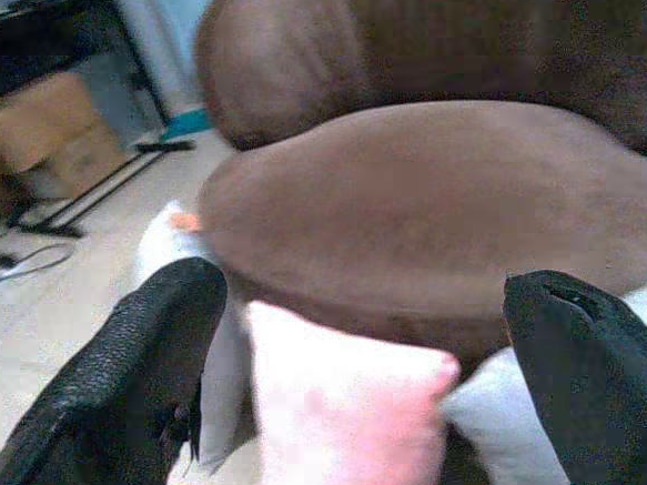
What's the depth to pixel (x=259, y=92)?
84.0 cm

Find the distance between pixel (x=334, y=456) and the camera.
48.3 cm

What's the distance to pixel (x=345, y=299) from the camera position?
51.1 cm

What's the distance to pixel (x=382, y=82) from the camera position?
87.9 cm

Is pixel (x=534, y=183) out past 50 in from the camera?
Nope

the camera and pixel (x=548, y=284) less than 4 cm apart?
Nope

